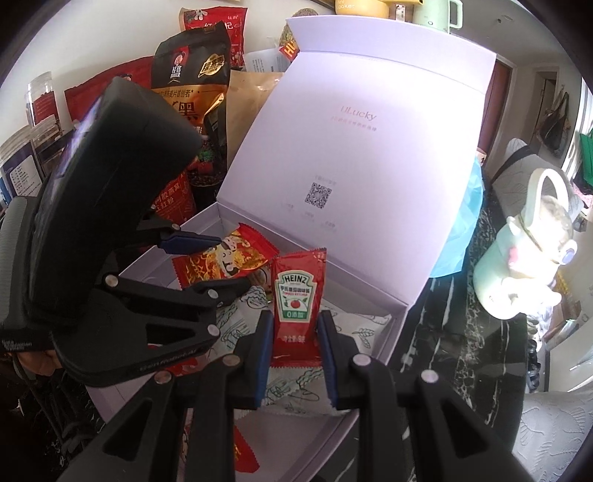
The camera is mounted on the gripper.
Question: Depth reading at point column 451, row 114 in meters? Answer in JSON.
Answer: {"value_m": 0.14}

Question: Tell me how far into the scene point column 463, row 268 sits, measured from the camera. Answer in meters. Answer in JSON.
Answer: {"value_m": 0.26}

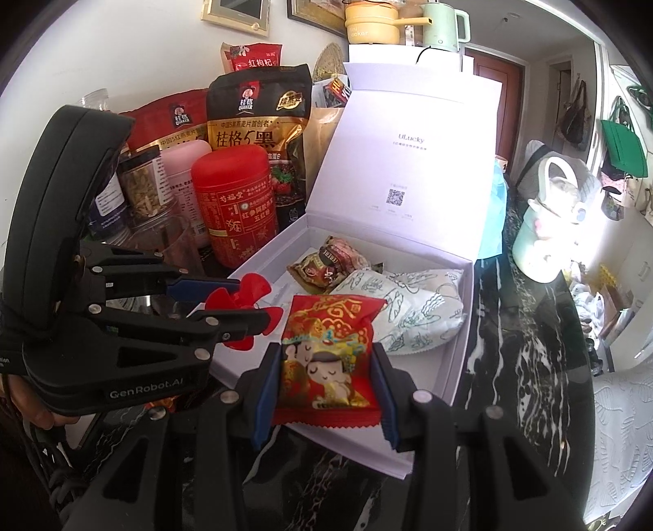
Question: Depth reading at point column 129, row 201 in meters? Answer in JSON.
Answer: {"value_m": 0.22}

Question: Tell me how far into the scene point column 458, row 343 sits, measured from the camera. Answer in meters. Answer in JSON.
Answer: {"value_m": 0.19}

